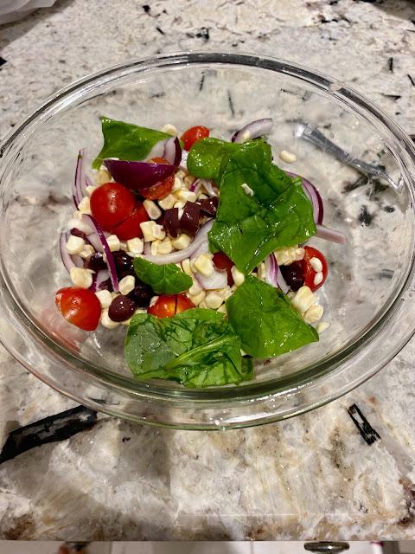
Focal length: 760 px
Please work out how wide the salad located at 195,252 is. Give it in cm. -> Maybe 15.0 cm.
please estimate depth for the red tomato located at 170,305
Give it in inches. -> I'd say 15.7 in.
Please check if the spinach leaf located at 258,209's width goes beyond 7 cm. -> no
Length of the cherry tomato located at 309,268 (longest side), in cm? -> 2.5 cm or so.
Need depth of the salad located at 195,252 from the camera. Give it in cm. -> Estimated at 41.6 cm.
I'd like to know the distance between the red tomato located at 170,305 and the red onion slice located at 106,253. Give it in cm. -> Roughly 4.7 cm in a straight line.
